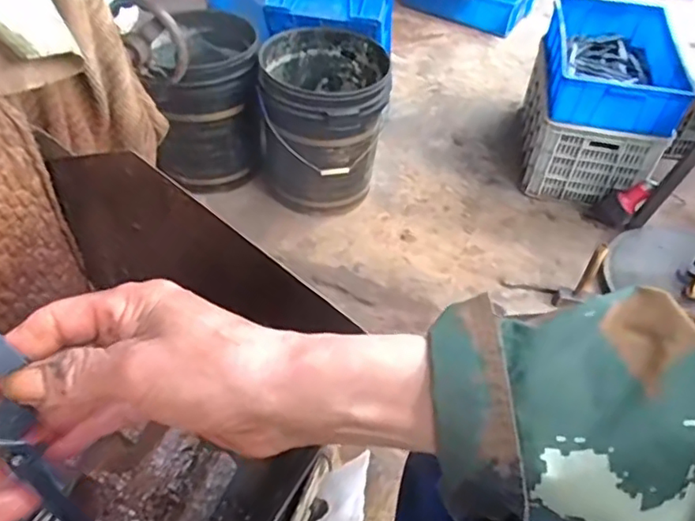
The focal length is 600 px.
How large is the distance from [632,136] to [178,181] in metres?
1.36

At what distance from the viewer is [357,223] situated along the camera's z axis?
1.91 metres

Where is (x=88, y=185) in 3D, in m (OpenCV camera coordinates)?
(-0.212, -0.061, 0.494)

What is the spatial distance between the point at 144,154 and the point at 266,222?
1301 millimetres

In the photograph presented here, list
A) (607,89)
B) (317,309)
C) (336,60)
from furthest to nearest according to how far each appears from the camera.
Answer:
1. (336,60)
2. (607,89)
3. (317,309)

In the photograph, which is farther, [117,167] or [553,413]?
[117,167]

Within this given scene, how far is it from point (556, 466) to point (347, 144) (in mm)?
1493

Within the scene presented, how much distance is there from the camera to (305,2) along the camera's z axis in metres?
1.81

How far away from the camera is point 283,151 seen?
1698 millimetres

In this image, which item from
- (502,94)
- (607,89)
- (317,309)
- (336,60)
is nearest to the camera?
(317,309)

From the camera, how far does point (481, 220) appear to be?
6.262 feet

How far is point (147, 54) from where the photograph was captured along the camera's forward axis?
768 mm

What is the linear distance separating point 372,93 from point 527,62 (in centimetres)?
137.1

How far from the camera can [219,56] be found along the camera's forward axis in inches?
77.43

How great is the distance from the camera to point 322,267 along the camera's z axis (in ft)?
5.57

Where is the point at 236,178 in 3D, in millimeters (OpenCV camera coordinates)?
(-356, -264, 1938)

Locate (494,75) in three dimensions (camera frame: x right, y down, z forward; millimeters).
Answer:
(625, -786, 2566)

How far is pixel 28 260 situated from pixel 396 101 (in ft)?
6.63

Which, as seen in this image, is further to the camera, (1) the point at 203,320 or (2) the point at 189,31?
(2) the point at 189,31

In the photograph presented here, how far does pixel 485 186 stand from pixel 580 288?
0.55 meters

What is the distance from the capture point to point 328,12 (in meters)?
1.77

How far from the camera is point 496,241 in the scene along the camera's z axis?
72.47 inches

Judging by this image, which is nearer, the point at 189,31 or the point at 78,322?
the point at 78,322
